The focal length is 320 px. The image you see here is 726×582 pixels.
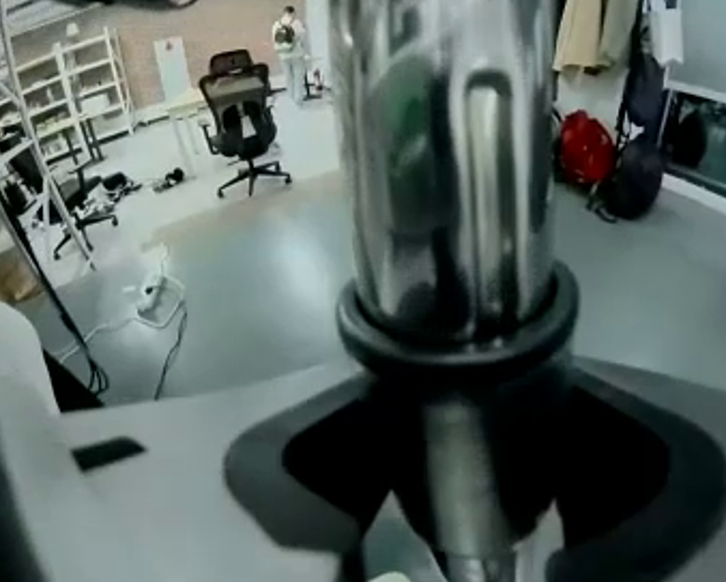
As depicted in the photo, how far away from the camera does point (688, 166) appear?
1300 mm

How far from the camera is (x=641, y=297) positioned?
1018mm

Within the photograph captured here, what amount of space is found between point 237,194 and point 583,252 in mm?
2717

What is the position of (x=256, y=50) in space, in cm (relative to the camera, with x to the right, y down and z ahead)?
(-248.5, -456.8, 557.8)

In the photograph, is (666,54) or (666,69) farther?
(666,69)

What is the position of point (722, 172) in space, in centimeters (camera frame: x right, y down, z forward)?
(217.9, -59.1, 110.4)

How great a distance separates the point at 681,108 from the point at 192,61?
7545mm

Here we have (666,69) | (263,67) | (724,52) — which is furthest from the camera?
(263,67)

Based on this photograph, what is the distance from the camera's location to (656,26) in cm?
71.5

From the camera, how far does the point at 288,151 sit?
137.16 inches

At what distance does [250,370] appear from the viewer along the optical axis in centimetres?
121.1

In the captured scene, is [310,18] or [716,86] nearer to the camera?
[716,86]

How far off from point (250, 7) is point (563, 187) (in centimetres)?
687.5

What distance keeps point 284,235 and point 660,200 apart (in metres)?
2.249

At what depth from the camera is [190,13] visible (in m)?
4.718

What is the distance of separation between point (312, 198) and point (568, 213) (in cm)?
155.1

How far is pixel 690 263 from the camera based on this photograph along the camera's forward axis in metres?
1.034

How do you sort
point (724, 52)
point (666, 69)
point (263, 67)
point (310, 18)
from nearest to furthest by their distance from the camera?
point (724, 52) → point (666, 69) → point (263, 67) → point (310, 18)

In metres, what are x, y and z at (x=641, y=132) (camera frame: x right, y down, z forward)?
(1.483, -0.806, 1.173)

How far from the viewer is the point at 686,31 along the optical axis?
0.835m

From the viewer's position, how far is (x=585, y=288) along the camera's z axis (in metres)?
1.132

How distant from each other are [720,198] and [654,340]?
1337 millimetres

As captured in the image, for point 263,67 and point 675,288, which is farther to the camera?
point 263,67
